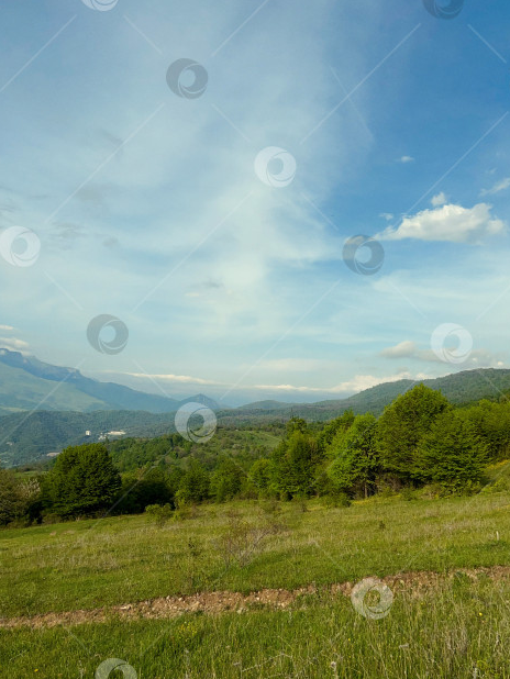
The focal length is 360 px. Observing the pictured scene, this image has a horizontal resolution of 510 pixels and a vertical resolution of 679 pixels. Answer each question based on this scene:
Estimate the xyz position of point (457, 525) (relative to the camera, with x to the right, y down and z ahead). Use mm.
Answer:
(10070, 9343, 17305)

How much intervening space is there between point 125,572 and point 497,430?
76.7 m

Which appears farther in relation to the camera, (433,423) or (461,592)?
(433,423)

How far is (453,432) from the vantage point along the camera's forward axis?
43939 millimetres

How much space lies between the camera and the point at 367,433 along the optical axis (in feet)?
195

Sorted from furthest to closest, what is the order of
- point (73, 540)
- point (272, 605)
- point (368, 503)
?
point (368, 503)
point (73, 540)
point (272, 605)

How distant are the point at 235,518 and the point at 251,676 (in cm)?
1974

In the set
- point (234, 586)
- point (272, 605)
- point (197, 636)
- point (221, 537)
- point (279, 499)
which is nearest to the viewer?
point (197, 636)

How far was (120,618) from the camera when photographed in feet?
31.1

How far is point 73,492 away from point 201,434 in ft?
146

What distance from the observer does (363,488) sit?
64122 millimetres

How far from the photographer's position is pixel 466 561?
10.7m

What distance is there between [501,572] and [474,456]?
1539 inches

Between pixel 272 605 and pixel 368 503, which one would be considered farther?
pixel 368 503

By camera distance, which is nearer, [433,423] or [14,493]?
[433,423]

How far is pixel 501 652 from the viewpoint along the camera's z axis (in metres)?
3.96

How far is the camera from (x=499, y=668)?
374cm

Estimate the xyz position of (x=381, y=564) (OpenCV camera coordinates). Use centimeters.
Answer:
(424, 755, 1159)

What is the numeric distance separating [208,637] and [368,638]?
320 cm

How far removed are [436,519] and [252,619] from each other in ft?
61.6

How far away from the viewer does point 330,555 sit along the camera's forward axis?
45.3ft

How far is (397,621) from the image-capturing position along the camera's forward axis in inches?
224

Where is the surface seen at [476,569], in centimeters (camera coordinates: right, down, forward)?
(654, 685, 1022)
